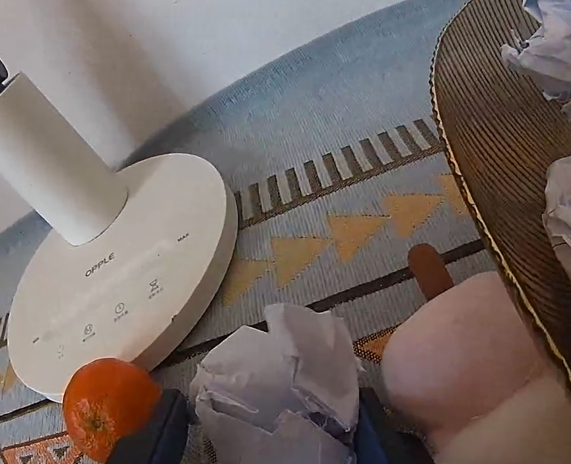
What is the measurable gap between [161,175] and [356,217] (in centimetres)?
11.8

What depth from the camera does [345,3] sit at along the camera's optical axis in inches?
9.16

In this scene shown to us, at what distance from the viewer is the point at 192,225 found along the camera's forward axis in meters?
0.187

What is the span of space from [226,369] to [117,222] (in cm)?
14.9

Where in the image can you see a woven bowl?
[490,198]

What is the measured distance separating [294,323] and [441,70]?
8.3 cm

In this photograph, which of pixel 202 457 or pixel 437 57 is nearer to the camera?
pixel 437 57

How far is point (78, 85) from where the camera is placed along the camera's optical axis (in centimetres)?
23.5

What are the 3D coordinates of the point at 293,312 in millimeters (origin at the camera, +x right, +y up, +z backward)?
(2, -22, -112)

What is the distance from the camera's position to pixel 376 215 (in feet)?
0.564

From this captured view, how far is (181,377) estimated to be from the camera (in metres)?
0.153

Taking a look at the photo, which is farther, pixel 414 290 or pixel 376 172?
pixel 376 172

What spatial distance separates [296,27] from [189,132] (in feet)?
0.332

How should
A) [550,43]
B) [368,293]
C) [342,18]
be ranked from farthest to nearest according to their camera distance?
[342,18] > [368,293] > [550,43]

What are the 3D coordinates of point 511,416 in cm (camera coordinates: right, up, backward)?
(5.4, -4.1, -7.7)

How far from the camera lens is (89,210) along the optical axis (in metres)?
0.210

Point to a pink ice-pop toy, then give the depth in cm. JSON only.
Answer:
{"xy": [477, 376], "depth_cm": 8.6}

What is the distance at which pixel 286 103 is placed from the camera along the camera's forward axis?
25.6 centimetres

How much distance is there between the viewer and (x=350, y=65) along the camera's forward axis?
0.248m

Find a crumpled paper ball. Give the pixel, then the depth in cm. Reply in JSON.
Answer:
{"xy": [279, 409], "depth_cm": 9.0}
